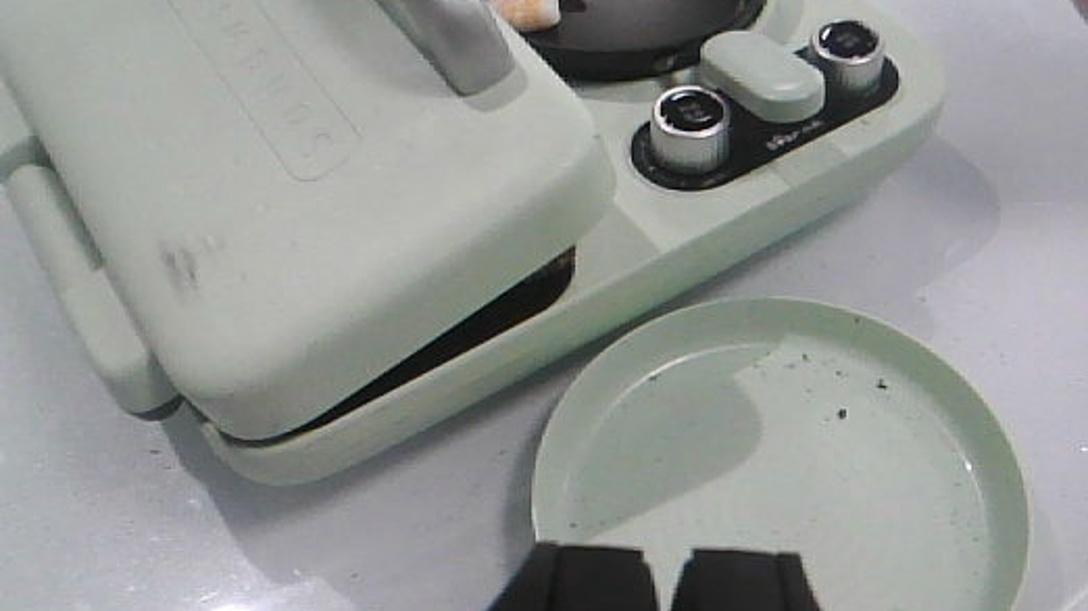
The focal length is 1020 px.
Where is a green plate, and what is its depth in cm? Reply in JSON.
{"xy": [743, 424], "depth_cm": 41.6}
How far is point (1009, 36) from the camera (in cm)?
57.1
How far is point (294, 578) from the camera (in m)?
0.381
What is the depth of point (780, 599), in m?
0.105
